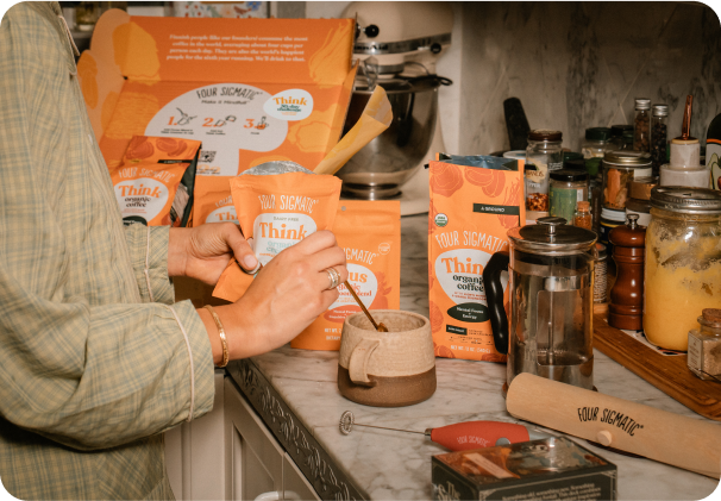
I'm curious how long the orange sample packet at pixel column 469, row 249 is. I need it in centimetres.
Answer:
24
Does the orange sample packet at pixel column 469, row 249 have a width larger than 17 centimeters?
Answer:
no
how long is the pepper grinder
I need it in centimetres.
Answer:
14
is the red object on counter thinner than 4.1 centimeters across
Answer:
yes
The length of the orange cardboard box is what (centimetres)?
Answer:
40
